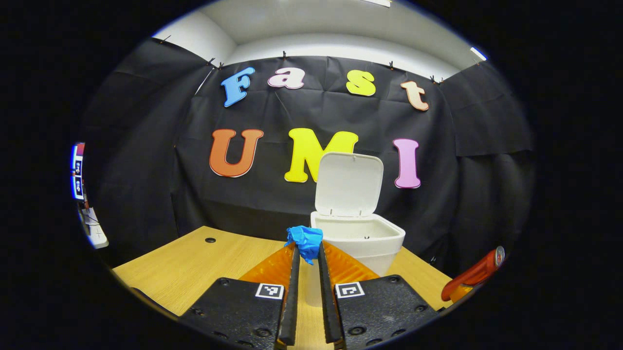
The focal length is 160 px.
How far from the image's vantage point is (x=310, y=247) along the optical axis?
0.439 ft

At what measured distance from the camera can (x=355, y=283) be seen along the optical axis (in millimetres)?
64

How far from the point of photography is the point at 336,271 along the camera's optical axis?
8.9 centimetres

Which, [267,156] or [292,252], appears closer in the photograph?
[292,252]

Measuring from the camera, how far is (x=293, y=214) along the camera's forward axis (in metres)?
0.70

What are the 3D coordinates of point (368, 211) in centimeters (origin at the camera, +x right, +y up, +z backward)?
(16.8, -10.5, -41.5)

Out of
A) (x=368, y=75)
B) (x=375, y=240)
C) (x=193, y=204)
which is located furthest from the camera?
(x=368, y=75)

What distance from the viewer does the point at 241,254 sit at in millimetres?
500

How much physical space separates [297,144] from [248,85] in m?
0.55

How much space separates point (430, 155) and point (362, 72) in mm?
752

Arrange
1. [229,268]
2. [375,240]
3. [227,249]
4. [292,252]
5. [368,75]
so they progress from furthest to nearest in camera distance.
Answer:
[368,75] > [227,249] > [229,268] > [375,240] > [292,252]

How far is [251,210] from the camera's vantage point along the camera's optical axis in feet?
2.25

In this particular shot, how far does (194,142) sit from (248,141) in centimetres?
33.4

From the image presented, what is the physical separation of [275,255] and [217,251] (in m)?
0.56

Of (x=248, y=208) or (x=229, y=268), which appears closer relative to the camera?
(x=229, y=268)

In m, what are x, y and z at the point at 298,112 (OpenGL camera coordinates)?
(-0.061, 0.396, -0.747)

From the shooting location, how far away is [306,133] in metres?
0.74

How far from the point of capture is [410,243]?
660 millimetres

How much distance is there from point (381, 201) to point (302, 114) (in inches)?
25.74

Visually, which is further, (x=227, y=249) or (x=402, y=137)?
(x=402, y=137)

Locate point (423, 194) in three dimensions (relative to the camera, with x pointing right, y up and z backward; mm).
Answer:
(627, -98, -686)

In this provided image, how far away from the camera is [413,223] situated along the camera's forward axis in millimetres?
679

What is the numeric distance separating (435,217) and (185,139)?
4.889 feet
